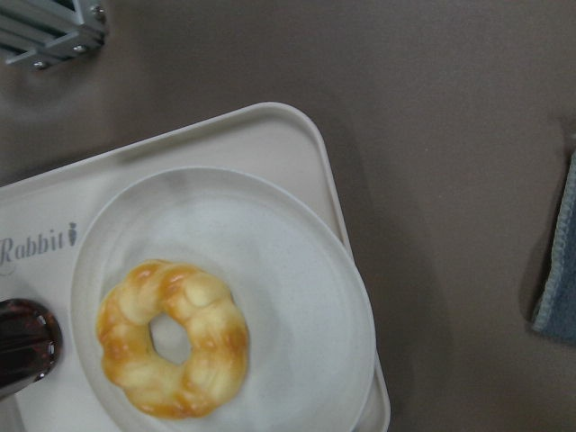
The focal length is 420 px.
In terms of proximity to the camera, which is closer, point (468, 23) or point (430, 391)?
point (468, 23)

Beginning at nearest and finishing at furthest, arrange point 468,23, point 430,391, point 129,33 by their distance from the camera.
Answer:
point 468,23
point 430,391
point 129,33

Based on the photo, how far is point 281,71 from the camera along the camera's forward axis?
0.251 meters

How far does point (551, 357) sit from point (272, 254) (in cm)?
16.7

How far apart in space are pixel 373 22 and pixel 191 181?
0.146 meters

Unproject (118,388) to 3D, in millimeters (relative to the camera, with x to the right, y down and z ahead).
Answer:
(-116, 118, 282)

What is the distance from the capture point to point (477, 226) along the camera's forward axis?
23.2 cm

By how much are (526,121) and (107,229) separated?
26.0cm

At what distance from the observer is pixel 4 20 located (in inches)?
8.97

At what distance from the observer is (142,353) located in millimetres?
270

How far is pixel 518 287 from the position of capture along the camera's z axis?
0.229 m

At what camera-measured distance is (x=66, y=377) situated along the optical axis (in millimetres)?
307

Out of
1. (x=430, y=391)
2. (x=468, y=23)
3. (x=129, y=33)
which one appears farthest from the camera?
(x=129, y=33)

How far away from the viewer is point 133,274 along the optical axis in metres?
0.262

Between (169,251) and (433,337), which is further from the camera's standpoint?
(169,251)

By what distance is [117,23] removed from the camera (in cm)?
27.6

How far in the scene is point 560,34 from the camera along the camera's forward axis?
21.3 centimetres

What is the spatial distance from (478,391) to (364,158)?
0.150 metres

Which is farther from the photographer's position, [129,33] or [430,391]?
[129,33]

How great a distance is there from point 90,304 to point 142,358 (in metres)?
0.055

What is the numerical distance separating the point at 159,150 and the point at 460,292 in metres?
0.206

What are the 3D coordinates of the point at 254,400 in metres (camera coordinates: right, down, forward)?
(-0.022, 0.120, 0.268)

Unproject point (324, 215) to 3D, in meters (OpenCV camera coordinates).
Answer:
(0.021, 0.001, 0.251)
